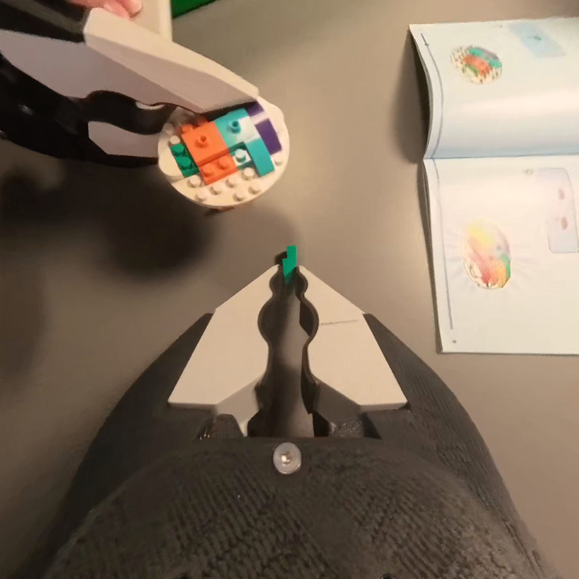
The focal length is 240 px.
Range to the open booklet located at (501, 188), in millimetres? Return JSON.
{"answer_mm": 155}
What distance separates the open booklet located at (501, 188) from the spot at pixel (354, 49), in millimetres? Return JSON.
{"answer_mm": 151}
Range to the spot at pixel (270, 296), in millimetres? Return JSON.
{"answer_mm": 106}
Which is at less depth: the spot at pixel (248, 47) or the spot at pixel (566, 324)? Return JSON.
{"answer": "spot at pixel (566, 324)"}
